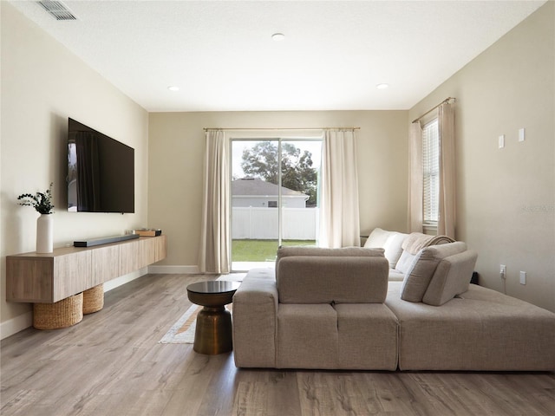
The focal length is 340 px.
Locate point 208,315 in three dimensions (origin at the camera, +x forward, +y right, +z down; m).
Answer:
(2.48, -0.51, 0.79)

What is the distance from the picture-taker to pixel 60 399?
1818mm

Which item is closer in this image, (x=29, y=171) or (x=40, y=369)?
(x=40, y=369)

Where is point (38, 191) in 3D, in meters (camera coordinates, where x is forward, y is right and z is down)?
(3.12, -2.22, -0.16)

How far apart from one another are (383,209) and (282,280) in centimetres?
375

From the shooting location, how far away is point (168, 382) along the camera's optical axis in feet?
6.61

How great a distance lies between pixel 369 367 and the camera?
2.12 meters

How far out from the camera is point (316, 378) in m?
2.07

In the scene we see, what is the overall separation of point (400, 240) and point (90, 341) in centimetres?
337

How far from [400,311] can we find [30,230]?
125 inches

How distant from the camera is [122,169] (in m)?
4.54

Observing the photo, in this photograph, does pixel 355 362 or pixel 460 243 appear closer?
pixel 355 362

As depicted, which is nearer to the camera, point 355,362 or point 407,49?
point 355,362

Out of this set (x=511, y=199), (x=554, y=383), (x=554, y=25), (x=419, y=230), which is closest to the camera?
(x=554, y=383)

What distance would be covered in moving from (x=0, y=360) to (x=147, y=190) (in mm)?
3645

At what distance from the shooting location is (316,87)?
14.9ft

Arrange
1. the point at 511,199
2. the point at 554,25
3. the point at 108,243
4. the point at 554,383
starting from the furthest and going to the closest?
the point at 108,243
the point at 511,199
the point at 554,25
the point at 554,383

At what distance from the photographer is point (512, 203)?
3.08 m

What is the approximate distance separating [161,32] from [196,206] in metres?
3.03

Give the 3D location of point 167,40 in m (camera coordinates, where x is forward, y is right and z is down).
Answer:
(3.25, -1.06, -1.63)

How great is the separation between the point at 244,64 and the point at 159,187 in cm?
282

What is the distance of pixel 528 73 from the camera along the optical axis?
113 inches

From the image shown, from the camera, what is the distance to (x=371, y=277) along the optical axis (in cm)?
226
